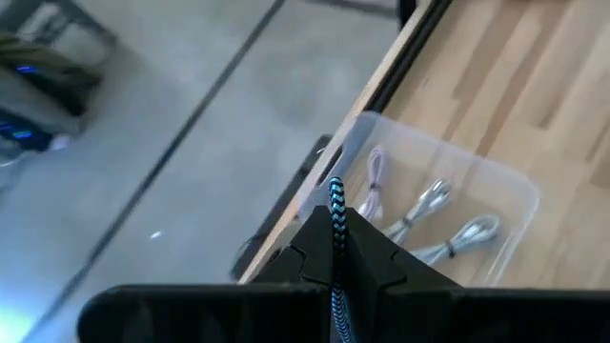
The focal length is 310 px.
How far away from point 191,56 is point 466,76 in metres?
2.024

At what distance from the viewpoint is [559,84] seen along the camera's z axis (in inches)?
14.51

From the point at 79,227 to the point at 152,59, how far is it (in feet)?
3.979

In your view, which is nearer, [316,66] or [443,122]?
[443,122]

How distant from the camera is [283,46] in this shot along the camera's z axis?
1.815m

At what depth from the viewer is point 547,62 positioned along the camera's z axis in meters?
0.383

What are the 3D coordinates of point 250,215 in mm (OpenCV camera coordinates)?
(-264, 190, 1429)

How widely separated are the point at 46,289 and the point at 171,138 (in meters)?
1.058

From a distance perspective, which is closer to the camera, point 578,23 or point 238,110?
point 578,23

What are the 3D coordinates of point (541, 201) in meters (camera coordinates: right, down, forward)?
(0.253, 0.029, 0.330)

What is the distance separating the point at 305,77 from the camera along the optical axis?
1.661 metres

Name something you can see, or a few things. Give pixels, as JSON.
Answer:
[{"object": "blue-and-black braided cable", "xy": [335, 204]}]

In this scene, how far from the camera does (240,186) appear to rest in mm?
1513

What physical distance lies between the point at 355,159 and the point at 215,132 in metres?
1.448

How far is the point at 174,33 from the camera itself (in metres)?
2.213

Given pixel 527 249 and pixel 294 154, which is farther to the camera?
pixel 294 154

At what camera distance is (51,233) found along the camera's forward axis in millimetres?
1825

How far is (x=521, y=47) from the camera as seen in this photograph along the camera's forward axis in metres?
0.402
